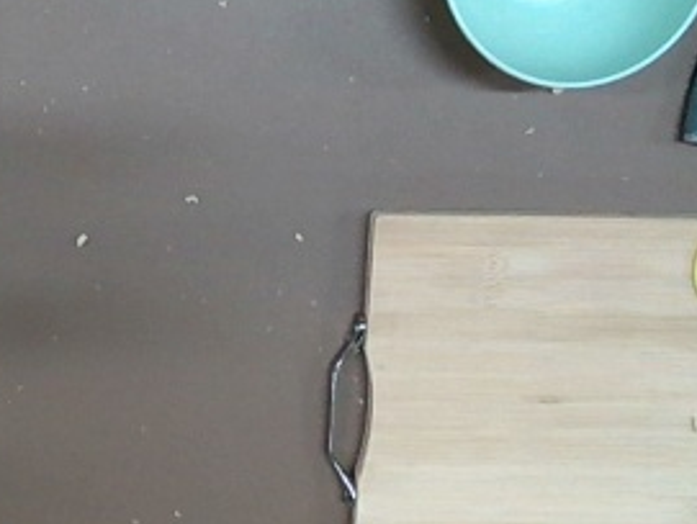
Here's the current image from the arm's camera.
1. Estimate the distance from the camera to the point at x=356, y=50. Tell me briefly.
Roughly 21.6 inches.
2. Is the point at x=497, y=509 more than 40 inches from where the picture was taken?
No
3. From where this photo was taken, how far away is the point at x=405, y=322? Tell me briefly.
The point at x=405, y=322 sits about 22.7 inches away.
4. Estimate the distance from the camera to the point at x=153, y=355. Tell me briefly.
That's 22.6 inches.
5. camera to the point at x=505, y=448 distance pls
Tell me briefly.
It's about 23.8 inches away.
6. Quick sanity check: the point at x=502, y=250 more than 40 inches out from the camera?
No
